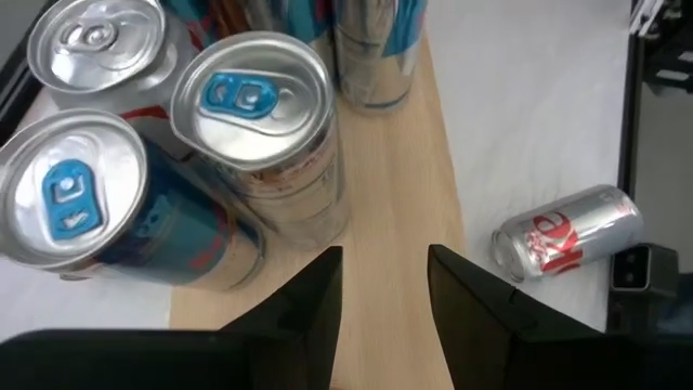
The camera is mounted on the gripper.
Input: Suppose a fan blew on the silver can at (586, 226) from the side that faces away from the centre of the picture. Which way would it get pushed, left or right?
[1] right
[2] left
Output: 2
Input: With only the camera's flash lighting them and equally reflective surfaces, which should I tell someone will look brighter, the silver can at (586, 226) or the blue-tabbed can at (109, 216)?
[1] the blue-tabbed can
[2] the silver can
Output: 1
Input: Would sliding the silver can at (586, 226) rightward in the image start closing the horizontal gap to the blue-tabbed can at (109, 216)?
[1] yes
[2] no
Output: 2
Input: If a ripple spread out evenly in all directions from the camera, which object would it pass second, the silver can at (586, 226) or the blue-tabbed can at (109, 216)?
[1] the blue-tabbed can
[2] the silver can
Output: 2
